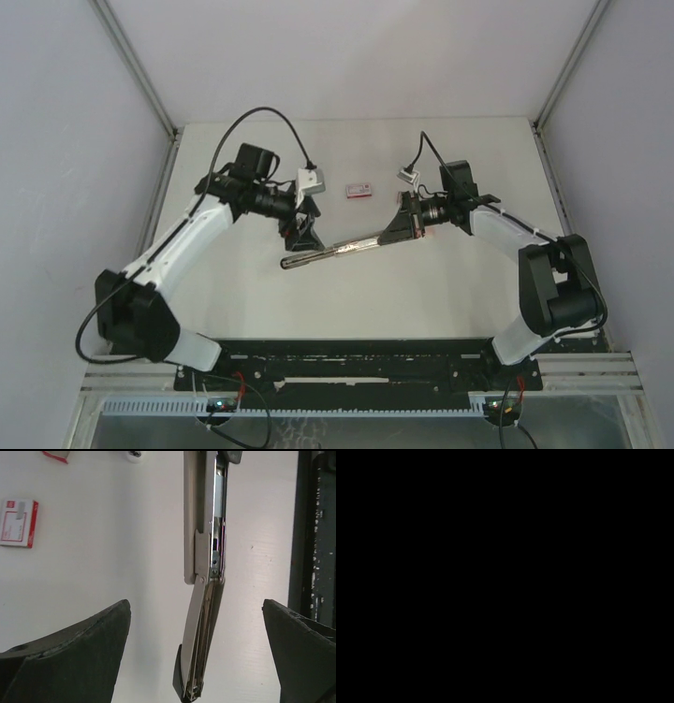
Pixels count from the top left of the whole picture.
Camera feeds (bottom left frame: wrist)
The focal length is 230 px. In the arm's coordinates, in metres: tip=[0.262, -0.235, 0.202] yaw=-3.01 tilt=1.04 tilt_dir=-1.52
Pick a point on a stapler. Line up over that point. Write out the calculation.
Stapler: at (207, 556)
Spot straight below the gripper: (188, 607)
Gap right in the image ≈ 0.014 m
Gap up in the image ≈ 0.043 m
Image right, in the arm's axes = (cos(yaw), sin(yaw)) = (cos(-3.01), sin(-3.01)) = (-0.991, -0.131)
Image up, in the arm's axes = (-sin(yaw), cos(yaw)) = (0.131, -0.991)
Move = gap right × image right + gap up × image up = 0.014 × (-0.991, -0.131) + 0.043 × (0.131, -0.991) = (-0.008, -0.044) m
New position = tip + move = (0.262, -0.235) + (-0.008, -0.044) = (0.254, -0.279) m
Distance to move = √((-0.008)² + (-0.044)²) = 0.045 m
Lined up before the move (within 0.02 m)? 0.045 ≥ 0.02, so no
